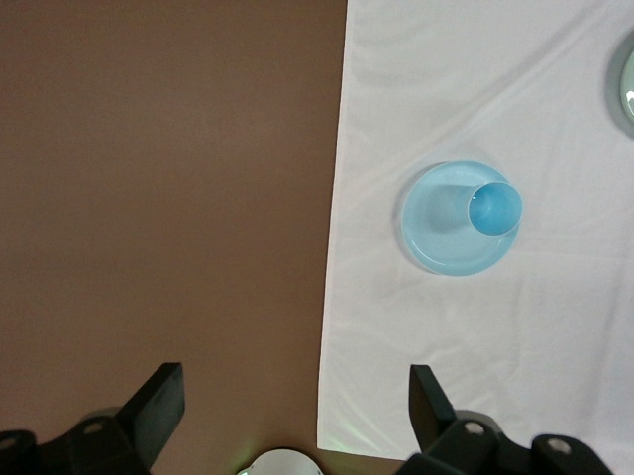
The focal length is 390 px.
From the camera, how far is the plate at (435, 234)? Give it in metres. Roughly 0.621 m
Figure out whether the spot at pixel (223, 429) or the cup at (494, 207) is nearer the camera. The cup at (494, 207)
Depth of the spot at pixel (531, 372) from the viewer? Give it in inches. Roughly 26.1 in
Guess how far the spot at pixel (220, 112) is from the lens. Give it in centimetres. Roughly 60.4 cm
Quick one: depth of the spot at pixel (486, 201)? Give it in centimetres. Roughly 58.7 cm
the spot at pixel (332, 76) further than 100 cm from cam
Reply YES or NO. NO
